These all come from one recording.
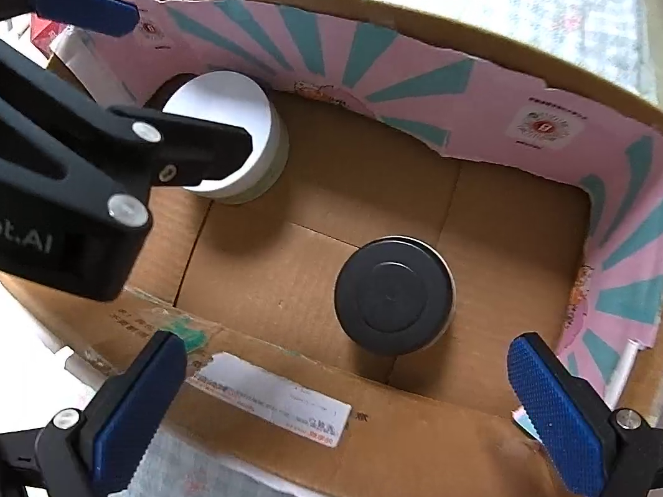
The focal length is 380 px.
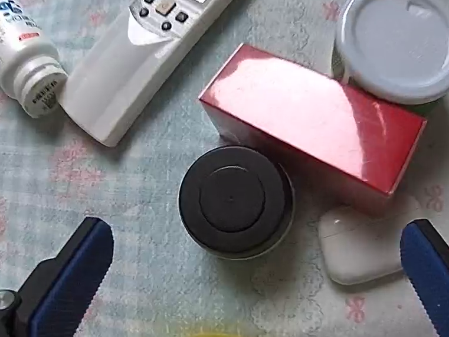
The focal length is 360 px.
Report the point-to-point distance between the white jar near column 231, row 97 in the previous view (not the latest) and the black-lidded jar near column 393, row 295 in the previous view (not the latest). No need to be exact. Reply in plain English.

Around 0.13 m, point to point.

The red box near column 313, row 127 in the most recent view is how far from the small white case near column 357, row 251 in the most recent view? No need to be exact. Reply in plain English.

0.07 m or so.

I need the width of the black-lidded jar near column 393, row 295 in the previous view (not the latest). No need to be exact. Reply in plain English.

Looks like 0.05 m.

